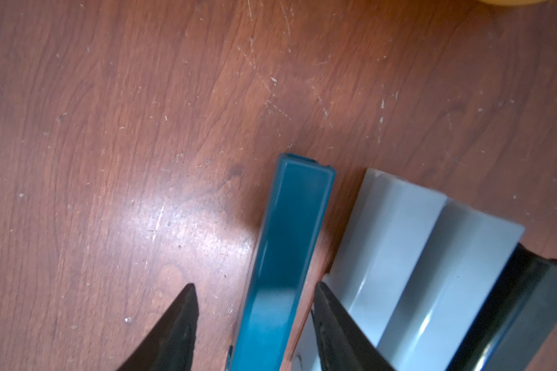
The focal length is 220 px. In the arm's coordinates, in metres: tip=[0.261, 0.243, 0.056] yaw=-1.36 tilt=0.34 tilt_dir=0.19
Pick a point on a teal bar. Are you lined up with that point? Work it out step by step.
Teal bar: at (280, 250)
Spot straight below the gripper: (260, 275)
Error right in the picture ≈ 0.009 m
Error up in the picture ≈ 0.013 m
Picture right, in the arm's axes = (cos(yaw), sin(yaw)) = (cos(-1.36), sin(-1.36)) = (0.209, -0.978)
Picture up, in the arm's axes = (-sin(yaw), cos(yaw)) = (0.978, 0.209)
Move = error right * picture right + error up * picture up = 0.009 * (0.209, -0.978) + 0.013 * (0.978, 0.209) = (0.015, -0.006) m
Goal = tip + move = (0.261, 0.243) + (0.015, -0.006) = (0.276, 0.237) m
Length of the move = sqrt(0.015^2 + (-0.006)^2) = 0.016 m
Lined up (within 0.02 m)? 0.016 < 0.02, so yes
